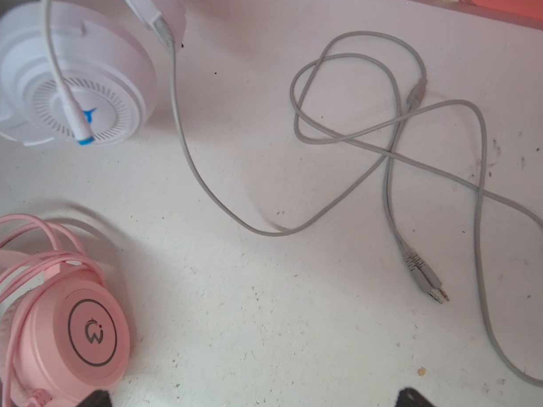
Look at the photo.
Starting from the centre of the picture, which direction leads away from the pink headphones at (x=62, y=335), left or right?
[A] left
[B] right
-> B
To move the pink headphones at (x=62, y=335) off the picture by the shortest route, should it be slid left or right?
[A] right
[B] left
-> B
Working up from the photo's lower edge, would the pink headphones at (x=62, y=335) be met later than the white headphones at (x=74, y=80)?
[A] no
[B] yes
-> A
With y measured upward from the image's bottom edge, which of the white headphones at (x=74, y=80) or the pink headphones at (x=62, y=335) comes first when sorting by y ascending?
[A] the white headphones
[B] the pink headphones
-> B
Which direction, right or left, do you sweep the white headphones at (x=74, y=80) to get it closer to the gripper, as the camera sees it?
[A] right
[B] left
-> A
